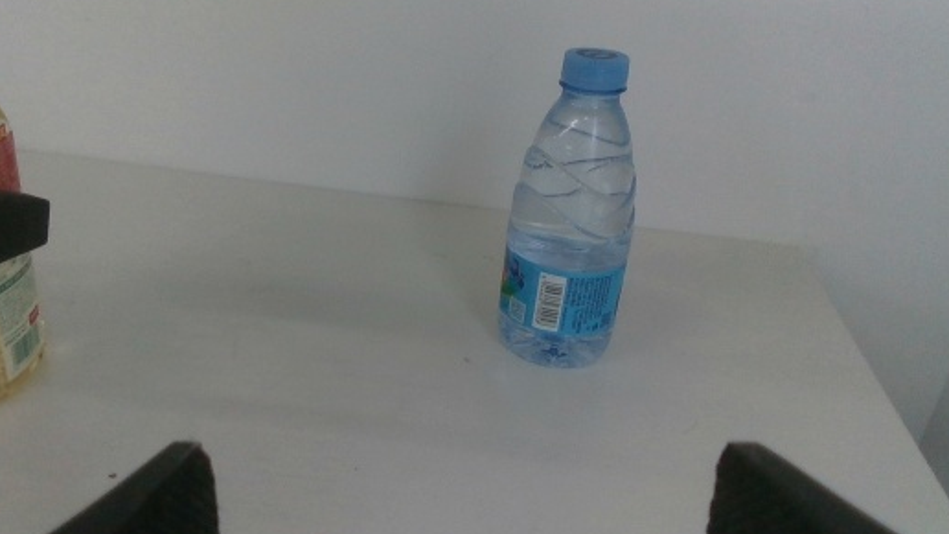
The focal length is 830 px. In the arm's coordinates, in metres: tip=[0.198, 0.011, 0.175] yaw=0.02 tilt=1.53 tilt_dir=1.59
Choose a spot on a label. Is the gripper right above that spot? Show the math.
Label: at (558, 301)
Spot straight below the gripper: below the picture
Gap right in the picture ≈ 0.067 m
Gap up in the picture ≈ 0.307 m
Picture right, in the arm's axes = (cos(yaw), sin(yaw)) = (cos(0.02), sin(0.02)) = (1.000, 0.020)
Picture up, in the arm's axes = (-sin(yaw), cos(yaw)) = (-0.020, 1.000)
Move = gap right · picture right + gap up · picture up = 0.067 · (1.000, 0.020) + 0.307 · (-0.020, 1.000) = (0.061, 0.308) m
Target = tip + move = (0.198, 0.011) + (0.061, 0.308) = (0.259, 0.319) m
Length of the move = √(0.061² + 0.308²) = 0.314 m
Lined up (within 0.02 m)? 0.314 ≥ 0.02, so no
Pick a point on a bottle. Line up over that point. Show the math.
Bottle: at (569, 231)
Spot straight below the gripper: below the picture
Gap right in the picture ≈ 0.069 m
Gap up in the picture ≈ 0.304 m
Picture right, in the arm's axes = (cos(yaw), sin(yaw)) = (cos(0.02), sin(0.02)) = (1.000, 0.020)
Picture up, in the arm's axes = (-sin(yaw), cos(yaw)) = (-0.020, 1.000)
Move = gap right · picture right + gap up · picture up = 0.069 · (1.000, 0.020) + 0.304 · (-0.020, 1.000) = (0.063, 0.305) m
Target = tip + move = (0.198, 0.011) + (0.063, 0.305) = (0.261, 0.316) m
Length of the move = √(0.063² + 0.305²) = 0.311 m
Lined up before the move (within 0.02 m)? 0.311 ≥ 0.02, so no
